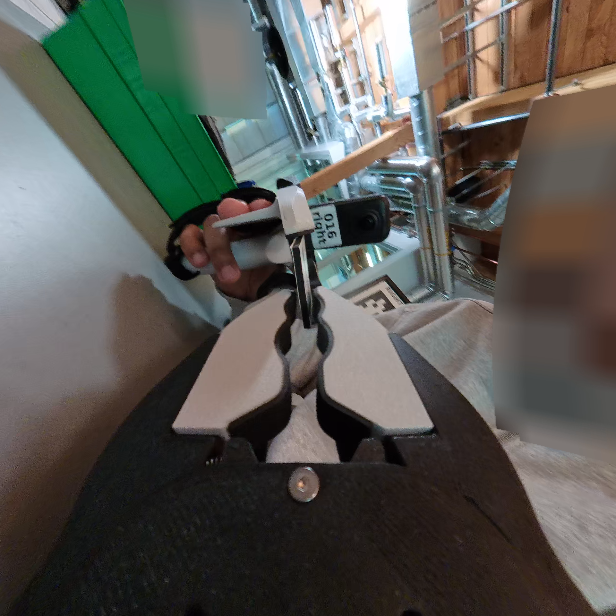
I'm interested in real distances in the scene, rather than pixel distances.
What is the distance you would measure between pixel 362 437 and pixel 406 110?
351.9 centimetres

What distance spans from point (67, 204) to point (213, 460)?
195 millimetres

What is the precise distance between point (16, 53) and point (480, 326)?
517 millimetres

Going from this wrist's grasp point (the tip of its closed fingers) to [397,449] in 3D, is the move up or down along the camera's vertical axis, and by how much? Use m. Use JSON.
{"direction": "down", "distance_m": 0.042}

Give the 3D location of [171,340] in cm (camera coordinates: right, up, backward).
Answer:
(-10.2, -2.4, -19.3)

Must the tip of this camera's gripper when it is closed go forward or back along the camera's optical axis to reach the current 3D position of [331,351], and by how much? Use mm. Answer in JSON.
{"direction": "back", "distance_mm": 58}

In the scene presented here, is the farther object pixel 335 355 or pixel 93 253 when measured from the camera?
pixel 93 253

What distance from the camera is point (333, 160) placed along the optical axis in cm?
403.6

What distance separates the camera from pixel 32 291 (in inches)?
4.32

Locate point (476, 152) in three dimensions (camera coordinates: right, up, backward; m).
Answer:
(1.917, 1.767, -2.938)

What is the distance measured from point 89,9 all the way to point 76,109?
0.097 meters

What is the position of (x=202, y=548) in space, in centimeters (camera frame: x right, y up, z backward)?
(-1.7, -3.9, -4.2)

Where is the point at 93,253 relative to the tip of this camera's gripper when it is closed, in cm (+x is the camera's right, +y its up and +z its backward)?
(-13.3, 2.5, -1.8)

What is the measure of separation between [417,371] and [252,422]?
0.050 meters

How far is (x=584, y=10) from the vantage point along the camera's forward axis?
1727 mm

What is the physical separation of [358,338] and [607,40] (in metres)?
3.102

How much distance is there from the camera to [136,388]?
0.134m

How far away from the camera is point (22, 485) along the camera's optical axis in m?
0.075

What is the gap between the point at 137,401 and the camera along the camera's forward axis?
130mm

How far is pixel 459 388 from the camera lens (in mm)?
274

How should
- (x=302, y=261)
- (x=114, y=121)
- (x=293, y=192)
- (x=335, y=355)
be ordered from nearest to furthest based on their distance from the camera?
(x=335, y=355)
(x=302, y=261)
(x=293, y=192)
(x=114, y=121)

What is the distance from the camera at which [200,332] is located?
249 mm

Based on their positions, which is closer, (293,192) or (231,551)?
(231,551)

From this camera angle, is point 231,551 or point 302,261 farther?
point 302,261

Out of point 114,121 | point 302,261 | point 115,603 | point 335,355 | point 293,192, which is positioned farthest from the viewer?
point 114,121

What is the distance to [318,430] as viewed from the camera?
0.272 m

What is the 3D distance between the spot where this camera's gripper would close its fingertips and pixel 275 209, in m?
0.048
